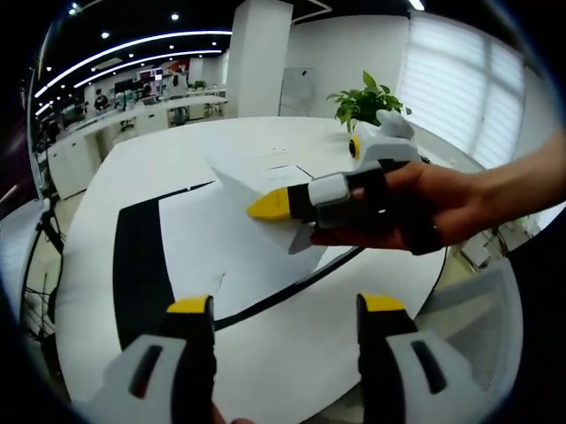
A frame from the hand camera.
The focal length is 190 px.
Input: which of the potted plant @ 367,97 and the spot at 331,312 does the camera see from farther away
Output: the potted plant @ 367,97
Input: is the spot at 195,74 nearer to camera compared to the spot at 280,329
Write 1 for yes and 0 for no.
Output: 0
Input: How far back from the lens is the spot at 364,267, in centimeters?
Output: approx. 28.0 centimetres
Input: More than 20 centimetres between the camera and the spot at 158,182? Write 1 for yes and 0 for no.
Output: 1
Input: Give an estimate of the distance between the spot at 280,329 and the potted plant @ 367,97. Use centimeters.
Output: approx. 94.3 centimetres
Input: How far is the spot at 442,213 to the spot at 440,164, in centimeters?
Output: approx. 146.0 centimetres
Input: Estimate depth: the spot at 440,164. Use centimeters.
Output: approx. 103.7 centimetres
